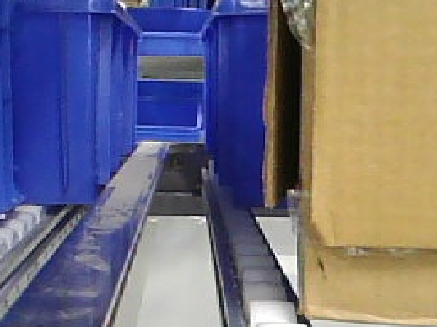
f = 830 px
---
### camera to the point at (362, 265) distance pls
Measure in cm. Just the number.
36.4

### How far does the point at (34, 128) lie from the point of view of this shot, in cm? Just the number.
66.7

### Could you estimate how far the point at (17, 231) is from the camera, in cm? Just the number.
59.0

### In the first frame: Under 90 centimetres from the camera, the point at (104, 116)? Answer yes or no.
yes

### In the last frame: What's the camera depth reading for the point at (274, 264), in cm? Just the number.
49.2

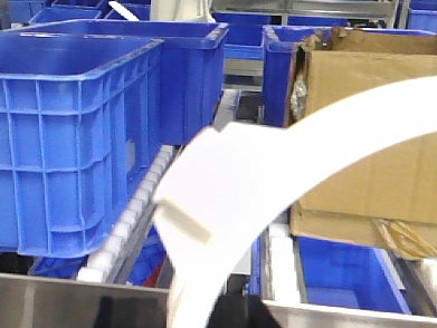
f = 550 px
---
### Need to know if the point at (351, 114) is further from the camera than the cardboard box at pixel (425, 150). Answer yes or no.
no

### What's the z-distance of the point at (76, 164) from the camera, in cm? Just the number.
46.3

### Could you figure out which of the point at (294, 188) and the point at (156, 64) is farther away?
point at (156, 64)

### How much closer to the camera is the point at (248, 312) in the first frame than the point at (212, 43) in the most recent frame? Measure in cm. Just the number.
53.8

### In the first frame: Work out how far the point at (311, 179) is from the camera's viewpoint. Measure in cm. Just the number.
35.4

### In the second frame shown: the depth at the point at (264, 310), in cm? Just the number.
10.4

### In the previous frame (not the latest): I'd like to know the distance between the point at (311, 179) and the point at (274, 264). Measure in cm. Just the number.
14.8

